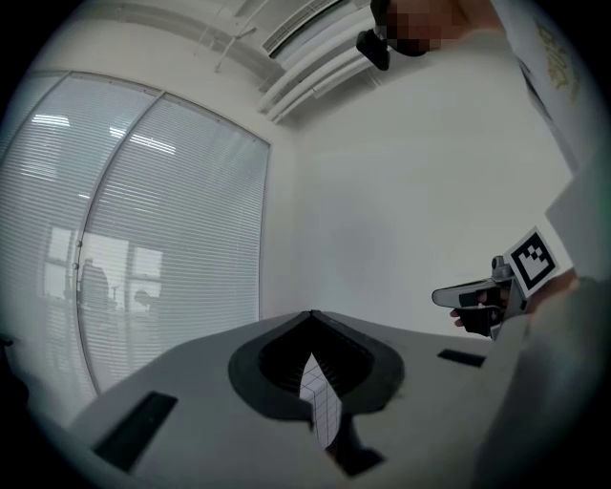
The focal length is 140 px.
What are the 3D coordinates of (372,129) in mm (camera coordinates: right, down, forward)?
(500, -860, 866)

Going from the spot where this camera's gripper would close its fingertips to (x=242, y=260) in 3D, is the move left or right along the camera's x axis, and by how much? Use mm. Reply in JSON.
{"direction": "left", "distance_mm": 430}

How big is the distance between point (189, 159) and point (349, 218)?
1.107 meters

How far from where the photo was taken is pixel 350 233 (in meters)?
0.884

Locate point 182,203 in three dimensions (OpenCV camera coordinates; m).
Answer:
(-0.701, -0.222, 0.654)

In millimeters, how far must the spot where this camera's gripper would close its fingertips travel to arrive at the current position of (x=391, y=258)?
745

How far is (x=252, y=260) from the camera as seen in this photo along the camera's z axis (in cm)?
94.7

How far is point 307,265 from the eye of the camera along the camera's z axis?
3.474 feet

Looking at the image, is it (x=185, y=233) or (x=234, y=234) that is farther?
(x=234, y=234)

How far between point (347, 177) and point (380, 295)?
2.638ft

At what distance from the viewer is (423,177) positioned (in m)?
0.635

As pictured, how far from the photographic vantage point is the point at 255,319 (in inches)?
34.53

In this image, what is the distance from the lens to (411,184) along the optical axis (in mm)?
673

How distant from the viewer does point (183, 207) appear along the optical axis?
2.156 feet

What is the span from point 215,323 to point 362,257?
94.4 centimetres

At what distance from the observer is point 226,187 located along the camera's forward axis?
86.9cm

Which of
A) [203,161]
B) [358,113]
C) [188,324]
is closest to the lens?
[188,324]

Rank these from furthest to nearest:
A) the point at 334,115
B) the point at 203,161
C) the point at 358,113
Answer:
the point at 334,115 > the point at 358,113 > the point at 203,161

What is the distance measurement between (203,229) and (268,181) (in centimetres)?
65.0

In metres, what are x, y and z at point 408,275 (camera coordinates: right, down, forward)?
(0.515, 0.166, 0.634)

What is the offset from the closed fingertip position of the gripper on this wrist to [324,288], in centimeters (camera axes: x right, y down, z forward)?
(10.8, 25.5, 82.3)

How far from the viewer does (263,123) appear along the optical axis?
1165 mm

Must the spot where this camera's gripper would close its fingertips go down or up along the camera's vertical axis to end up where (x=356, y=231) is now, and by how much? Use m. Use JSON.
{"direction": "up", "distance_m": 0.124}

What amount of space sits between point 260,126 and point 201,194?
0.933 metres

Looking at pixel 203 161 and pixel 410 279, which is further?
pixel 203 161

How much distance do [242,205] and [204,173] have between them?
335mm

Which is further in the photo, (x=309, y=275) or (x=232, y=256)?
(x=309, y=275)
